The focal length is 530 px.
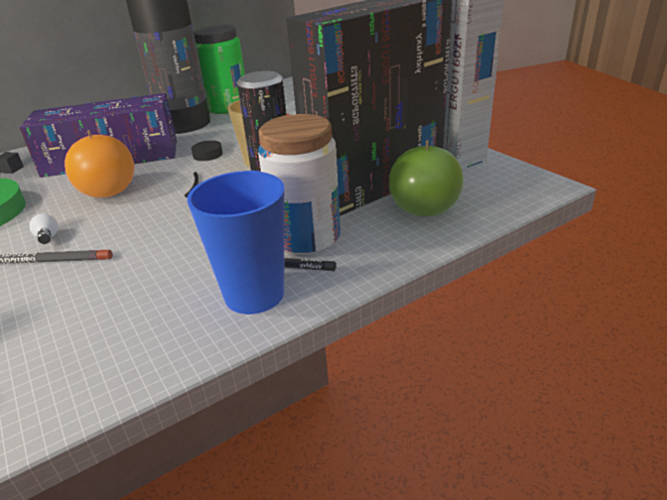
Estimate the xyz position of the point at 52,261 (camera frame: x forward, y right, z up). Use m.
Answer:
(0.550, -0.300, -0.012)

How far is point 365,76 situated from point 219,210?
0.204 meters

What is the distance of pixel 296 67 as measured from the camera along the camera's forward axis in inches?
21.25

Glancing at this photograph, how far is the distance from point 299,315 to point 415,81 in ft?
0.957

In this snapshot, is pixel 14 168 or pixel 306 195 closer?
pixel 306 195

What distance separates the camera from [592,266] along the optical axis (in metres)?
2.015

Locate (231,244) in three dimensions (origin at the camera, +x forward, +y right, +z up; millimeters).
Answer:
(412, -80, 4)

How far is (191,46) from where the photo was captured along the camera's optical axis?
2.611 feet

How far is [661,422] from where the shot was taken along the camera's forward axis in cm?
144.2

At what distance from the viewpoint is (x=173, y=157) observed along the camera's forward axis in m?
0.759

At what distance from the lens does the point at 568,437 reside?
4.640 feet

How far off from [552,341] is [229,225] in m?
1.545

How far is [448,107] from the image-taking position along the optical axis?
639 mm

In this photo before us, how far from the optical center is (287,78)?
1.057 m

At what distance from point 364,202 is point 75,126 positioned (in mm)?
417

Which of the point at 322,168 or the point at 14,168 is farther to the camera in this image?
the point at 14,168
